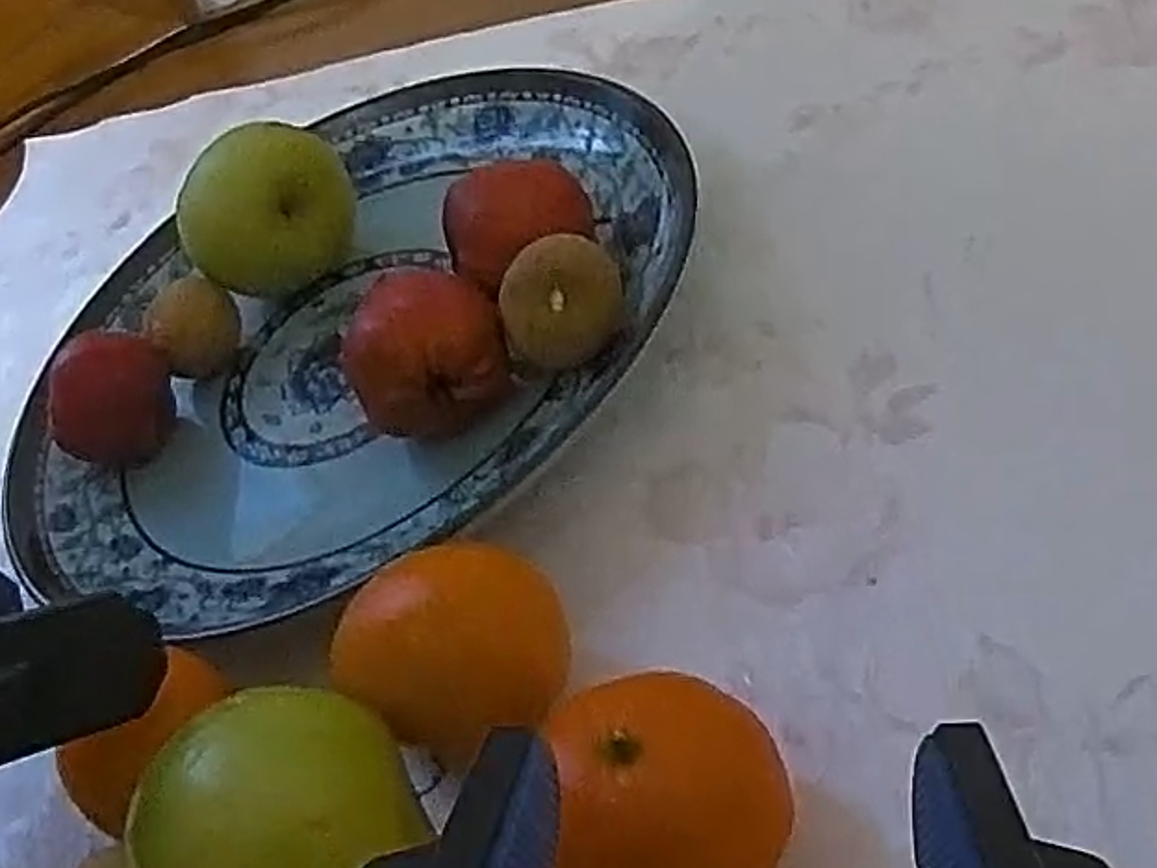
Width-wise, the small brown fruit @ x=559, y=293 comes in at 23mm.
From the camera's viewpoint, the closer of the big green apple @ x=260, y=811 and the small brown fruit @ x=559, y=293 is the big green apple.
